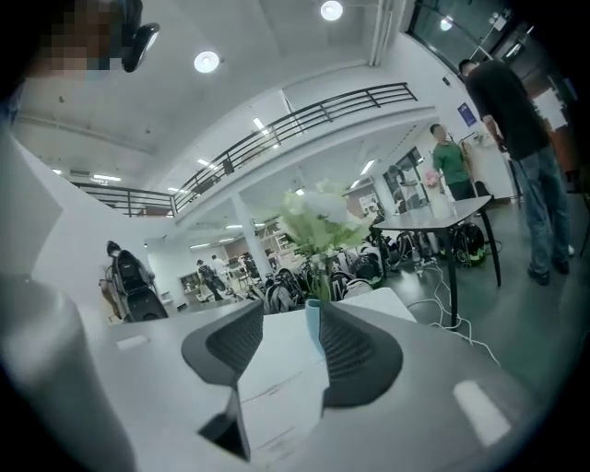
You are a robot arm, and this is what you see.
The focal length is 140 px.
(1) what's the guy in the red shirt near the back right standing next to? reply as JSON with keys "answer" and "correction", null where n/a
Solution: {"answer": "a table", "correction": "the shirt is green, not red"}
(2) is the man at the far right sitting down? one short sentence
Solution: No, he's standing.
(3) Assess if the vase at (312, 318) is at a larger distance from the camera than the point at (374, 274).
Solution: no
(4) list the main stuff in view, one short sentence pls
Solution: There are pale flowers in a blue vase, black gripper fingers, tables, bags, white cables, several people and an upper level with a black railing.
